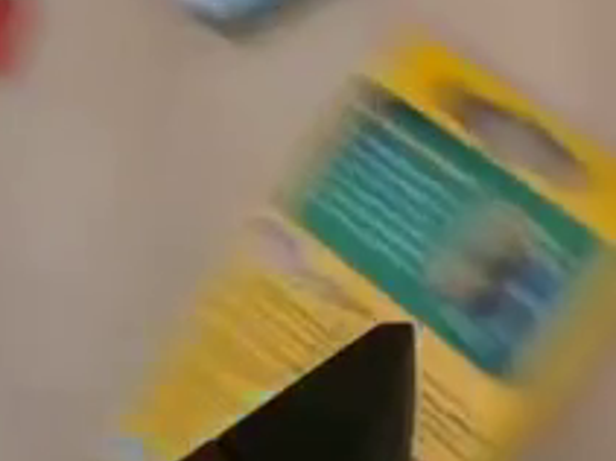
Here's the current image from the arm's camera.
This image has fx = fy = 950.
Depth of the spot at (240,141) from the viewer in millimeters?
around 223 millimeters
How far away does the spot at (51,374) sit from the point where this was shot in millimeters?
around 233 millimeters
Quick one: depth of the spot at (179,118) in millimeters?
around 232 millimeters
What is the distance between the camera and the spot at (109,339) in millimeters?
around 228 millimeters
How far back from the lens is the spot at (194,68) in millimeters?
around 232 millimeters
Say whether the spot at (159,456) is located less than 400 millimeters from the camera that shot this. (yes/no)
yes
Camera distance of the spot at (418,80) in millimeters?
around 195 millimeters
